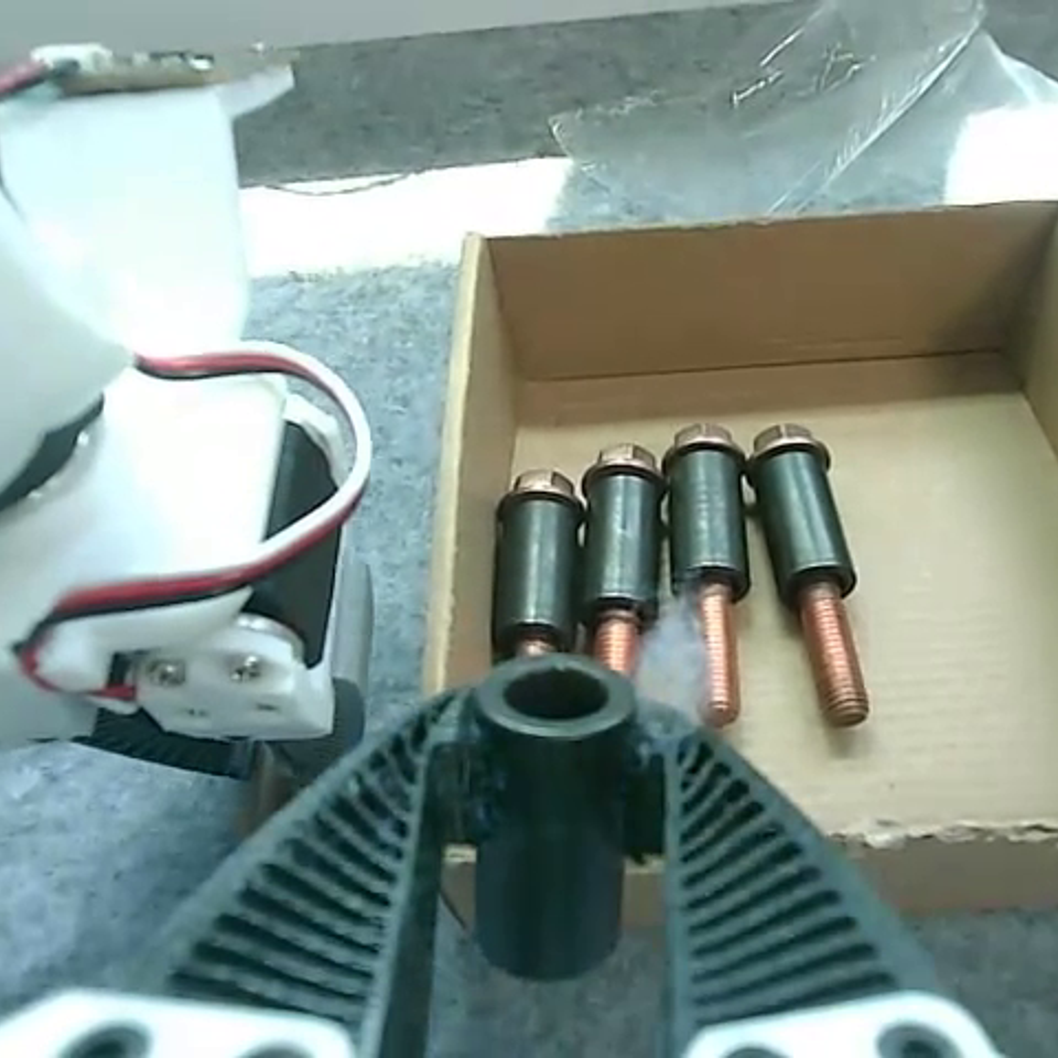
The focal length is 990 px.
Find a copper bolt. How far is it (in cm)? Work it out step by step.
Position in the image: (829, 640)
Edge pixels: (814, 582), (850, 726)
Span in pixels = √((850 − 814)² + (726 − 582)²) = 148 px
Physical span ≈ 3.2 cm
Depth = focal length × physical span / span in pixels = 990 × 3.2 / 148 = 21.4 cm
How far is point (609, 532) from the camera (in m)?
0.226
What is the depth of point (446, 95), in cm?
38.4
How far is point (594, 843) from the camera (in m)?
0.117
